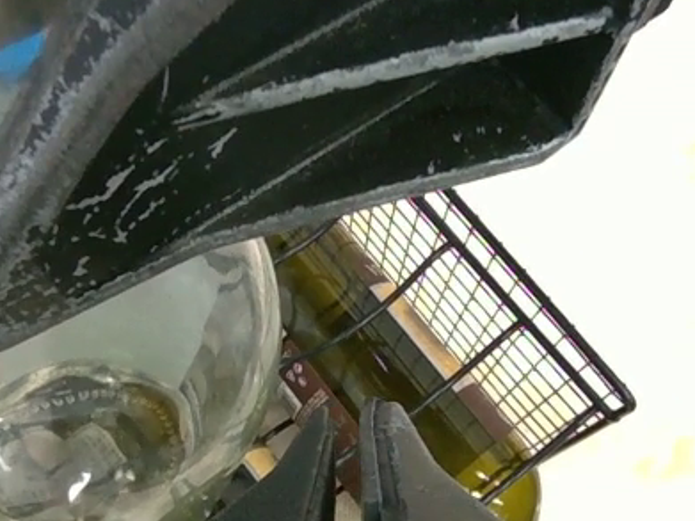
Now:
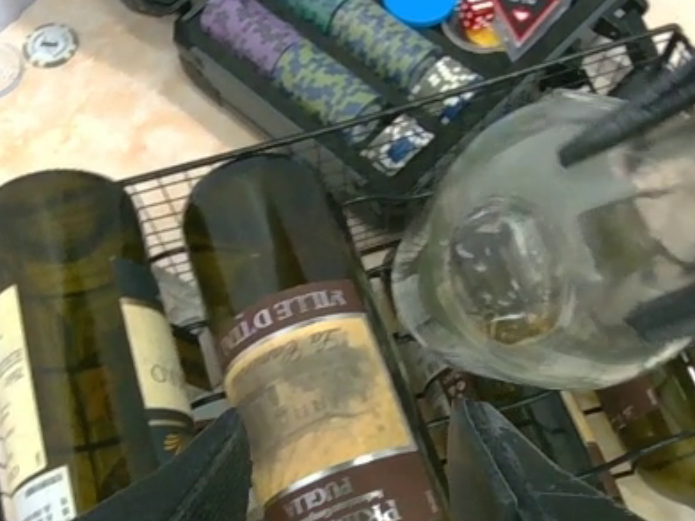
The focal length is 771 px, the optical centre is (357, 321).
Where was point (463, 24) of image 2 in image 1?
hidden
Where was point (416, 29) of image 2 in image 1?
hidden
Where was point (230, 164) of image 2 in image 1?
out of view
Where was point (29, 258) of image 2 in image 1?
out of view
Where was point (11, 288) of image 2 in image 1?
out of view
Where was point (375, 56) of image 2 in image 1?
out of view
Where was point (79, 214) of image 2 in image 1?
out of view
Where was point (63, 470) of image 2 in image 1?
out of view
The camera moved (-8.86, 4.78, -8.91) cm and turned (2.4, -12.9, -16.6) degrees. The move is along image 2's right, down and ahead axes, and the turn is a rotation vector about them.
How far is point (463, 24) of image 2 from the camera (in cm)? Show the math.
In image 1: hidden, so can't triangulate
Estimated depth ≈ 51.5 cm
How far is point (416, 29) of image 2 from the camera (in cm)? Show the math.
In image 1: hidden, so can't triangulate
Estimated depth ≈ 50.9 cm
